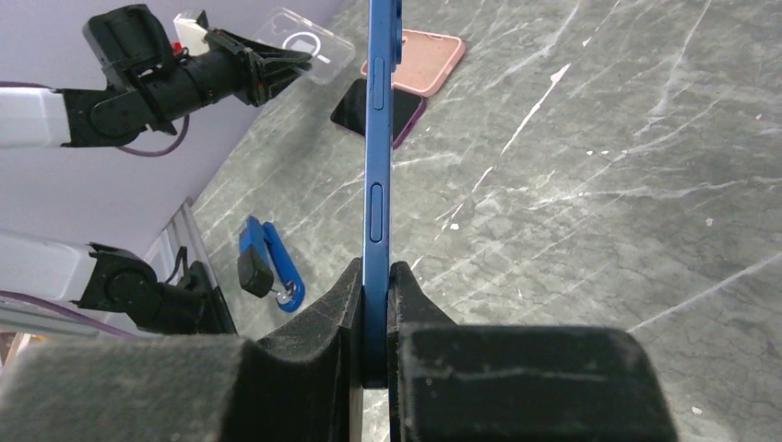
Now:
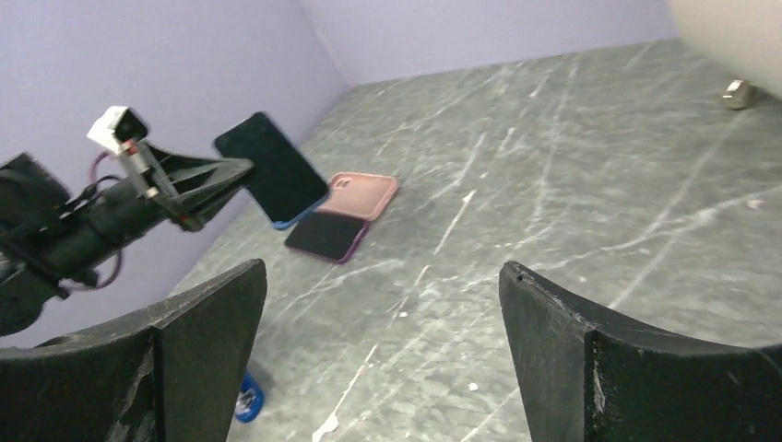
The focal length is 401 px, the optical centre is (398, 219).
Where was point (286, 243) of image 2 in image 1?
[332, 117]
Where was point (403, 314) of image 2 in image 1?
[454, 226]
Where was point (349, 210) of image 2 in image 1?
[402, 80]
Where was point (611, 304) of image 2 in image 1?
[749, 267]
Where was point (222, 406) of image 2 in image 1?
on the gripper
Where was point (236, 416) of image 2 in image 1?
[278, 304]
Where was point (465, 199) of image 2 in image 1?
[554, 77]
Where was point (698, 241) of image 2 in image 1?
out of view
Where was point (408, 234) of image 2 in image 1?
[471, 120]
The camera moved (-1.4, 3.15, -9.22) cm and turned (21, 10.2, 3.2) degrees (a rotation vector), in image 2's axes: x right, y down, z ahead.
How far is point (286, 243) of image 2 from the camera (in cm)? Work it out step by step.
Match in image 1: (332, 117)
Lens distortion: small
Without the rotation = (332, 117) rotated by (-21, -10.2, -3.2) degrees = (256, 271)
Shift in x = 256 − 286 = -30 px
Pixels from centre = 256 − 398 = -142 px
Depth = (focal length × move right − pixels from centre × move ahead) / shift = (401 × (-1.4) − (-142) × (-9.22)) / (-30) = (-561.4 − 1309.24) / (-30) = -1870.64 / (-30) = 62.4 cm
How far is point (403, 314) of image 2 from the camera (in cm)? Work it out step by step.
Match in image 1: (454, 226)
Lens distortion: small
Without the rotation = (454, 226) rotated by (-21, -10.2, -3.2) degrees = (388, 379)
Shift in y = 379 − 314 = 65 px
Pixels from centre = 379 − 219 = 160 px
Depth = (focal length × move down − pixels from centre × move ahead) / shift = (401 × 3.15 − 160 × (-9.22)) / 65 = (1263.15 − (-1475.2)) / 65 = 2738.35 / 65 = 42.1 cm
